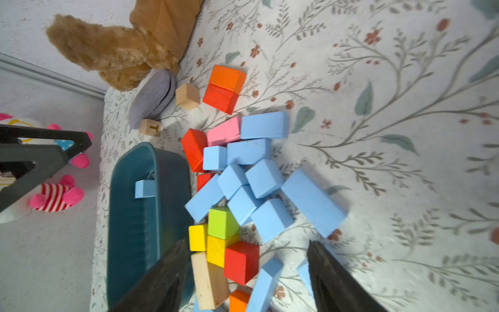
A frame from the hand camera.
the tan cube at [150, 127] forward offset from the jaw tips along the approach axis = 283mm
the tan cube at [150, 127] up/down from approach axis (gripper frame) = down by 30mm
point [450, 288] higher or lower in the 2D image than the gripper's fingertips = lower
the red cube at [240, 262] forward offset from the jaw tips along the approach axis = 60mm
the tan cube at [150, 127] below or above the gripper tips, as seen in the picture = above
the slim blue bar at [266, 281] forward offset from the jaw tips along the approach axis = 40mm
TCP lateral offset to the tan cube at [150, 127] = left by 207mm
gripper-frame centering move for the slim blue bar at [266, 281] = right by 18mm and down by 98mm
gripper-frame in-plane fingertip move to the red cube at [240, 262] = left by 10mm and down by 99mm
